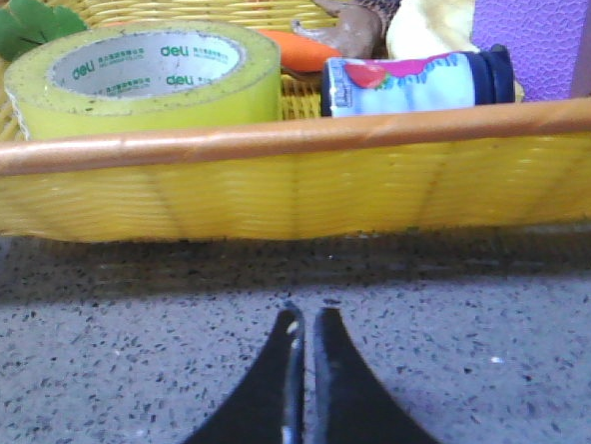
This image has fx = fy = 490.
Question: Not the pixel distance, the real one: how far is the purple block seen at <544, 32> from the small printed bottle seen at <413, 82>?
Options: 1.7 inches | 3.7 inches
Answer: 3.7 inches

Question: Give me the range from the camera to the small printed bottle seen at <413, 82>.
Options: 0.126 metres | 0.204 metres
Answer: 0.204 metres

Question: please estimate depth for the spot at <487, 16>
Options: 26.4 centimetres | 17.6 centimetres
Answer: 26.4 centimetres

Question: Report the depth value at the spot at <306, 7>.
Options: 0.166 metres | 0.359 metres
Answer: 0.359 metres

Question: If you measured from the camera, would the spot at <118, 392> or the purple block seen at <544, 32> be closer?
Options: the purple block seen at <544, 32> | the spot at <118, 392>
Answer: the spot at <118, 392>

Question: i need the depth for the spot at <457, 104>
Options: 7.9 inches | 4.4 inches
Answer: 7.9 inches

